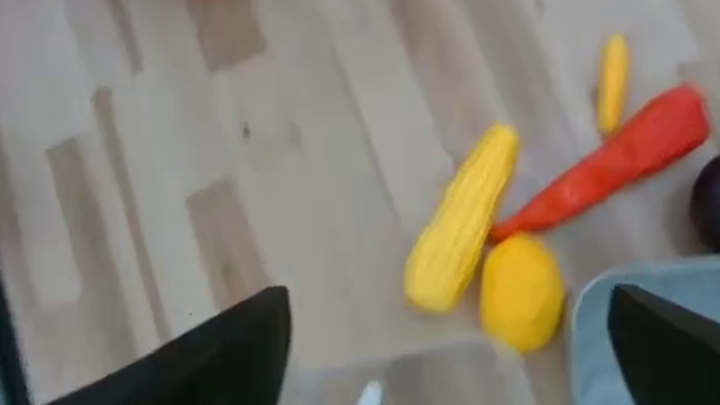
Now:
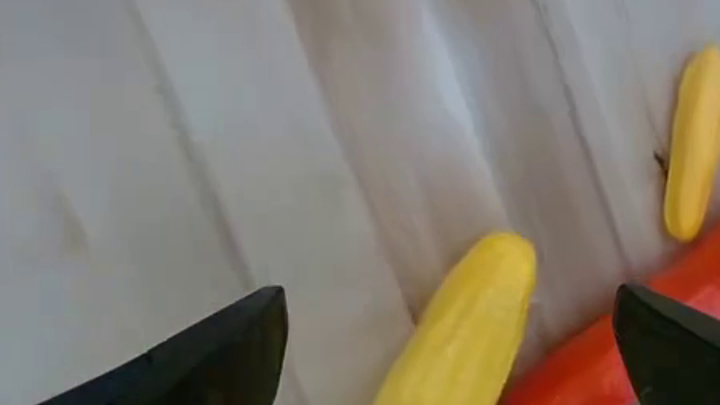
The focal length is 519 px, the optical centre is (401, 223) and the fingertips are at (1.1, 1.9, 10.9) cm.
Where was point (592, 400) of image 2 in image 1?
[551, 206]
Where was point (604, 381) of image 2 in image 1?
[557, 196]
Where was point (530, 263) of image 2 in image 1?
[515, 137]
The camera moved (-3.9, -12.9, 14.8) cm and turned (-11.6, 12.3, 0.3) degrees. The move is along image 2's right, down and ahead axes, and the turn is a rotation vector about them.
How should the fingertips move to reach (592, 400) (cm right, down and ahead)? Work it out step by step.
Match in image 1: (551, 206)
Lens distortion: small
Corrected for the turn = (551, 206) rotated by (11.6, -12.3, -0.3) degrees = (437, 100)
Shift in y = 100 − 400 = -300 px
Pixels from centre = 100 − 223 = -123 px
Depth = (focal length × move down − pixels from centre × move ahead) / shift = (519 × (-12.9) − (-123) × 14.8) / (-300) = (-6695.1 − (-1820.4)) / (-300) = -4874.7 / (-300) = 16.2 cm
Right of the camera = (x − centre x) × depth / focal length = (592 − 401) × 16.2 / 519 = 6.0 cm
Down from the camera = (y − centre y) × depth / focal length = (400 − 223) × 16.2 / 519 = 5.5 cm
Offset = (right, down, depth) − fingertips = (6.0, 5.5, 16.2) − (1.1, 1.9, 10.9) = (4.9, 3.6, 5.3) cm
If I closed now, would that point be between the fingertips? no
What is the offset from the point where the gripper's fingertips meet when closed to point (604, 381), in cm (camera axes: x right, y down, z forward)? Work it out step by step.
Match in image 1: (557, 196)
Lens distortion: small
Corrected for the turn = (557, 196) rotated by (11.6, -12.3, -0.3) degrees = (443, 90)
Shift in y = 90 − 381 = -291 px
Pixels from centre = 90 − 223 = -133 px
Depth = (focal length × move down − pixels from centre × move ahead) / shift = (519 × (-12.9) − (-133) × 14.8) / (-291) = (-6695.1 − (-1968.4)) / (-291) = -4726.7 / (-291) = 16.2 cm
Right of the camera = (x − centre x) × depth / focal length = (604 − 401) × 16.2 / 519 = 6.3 cm
Down from the camera = (y − centre y) × depth / focal length = (381 − 223) × 16.2 / 519 = 4.9 cm
Offset = (right, down, depth) − fingertips = (6.3, 4.9, 16.2) − (1.1, 1.9, 10.9) = (5.2, 3.0, 5.3) cm
If I closed now, would that point be between the fingertips? no
